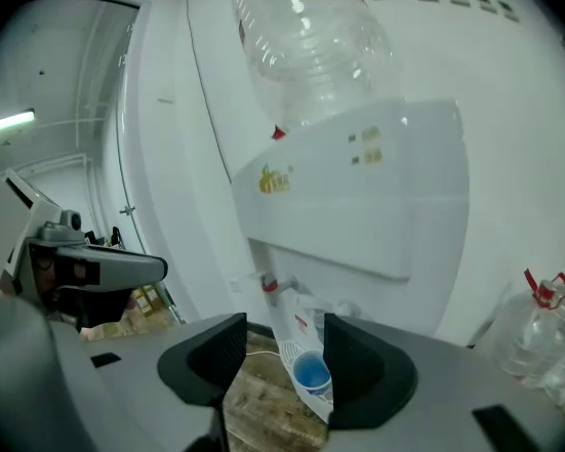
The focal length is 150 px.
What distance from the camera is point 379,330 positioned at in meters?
0.06

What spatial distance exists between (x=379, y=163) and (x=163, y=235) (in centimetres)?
78.7

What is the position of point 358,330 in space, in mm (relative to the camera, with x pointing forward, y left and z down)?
(68, -41, 56)

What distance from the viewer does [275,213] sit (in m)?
0.17

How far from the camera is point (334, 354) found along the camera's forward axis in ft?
0.25

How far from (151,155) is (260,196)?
0.72m

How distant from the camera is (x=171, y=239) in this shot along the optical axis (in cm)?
62.6

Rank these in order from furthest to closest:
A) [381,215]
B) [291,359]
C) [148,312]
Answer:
[148,312], [291,359], [381,215]

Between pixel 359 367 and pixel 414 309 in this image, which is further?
pixel 414 309

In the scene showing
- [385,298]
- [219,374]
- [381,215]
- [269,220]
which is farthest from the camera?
[269,220]

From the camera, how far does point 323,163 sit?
0.10 meters

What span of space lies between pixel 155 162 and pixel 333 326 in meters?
0.85

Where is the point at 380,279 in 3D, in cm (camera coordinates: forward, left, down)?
(11.7, -8.7, 4.5)

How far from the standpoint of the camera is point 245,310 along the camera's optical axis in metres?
0.82

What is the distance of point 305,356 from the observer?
0.22m

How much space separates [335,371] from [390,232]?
9.3 cm

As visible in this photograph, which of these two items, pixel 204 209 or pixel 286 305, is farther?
pixel 204 209

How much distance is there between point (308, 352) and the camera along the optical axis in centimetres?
22.1

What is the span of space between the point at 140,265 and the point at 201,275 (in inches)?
28.52

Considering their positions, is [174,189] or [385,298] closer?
[385,298]

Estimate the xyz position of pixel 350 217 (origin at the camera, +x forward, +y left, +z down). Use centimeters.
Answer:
(9.6, -4.4, -0.6)

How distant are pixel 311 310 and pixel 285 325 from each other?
14.5 cm

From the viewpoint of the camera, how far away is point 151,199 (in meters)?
0.55
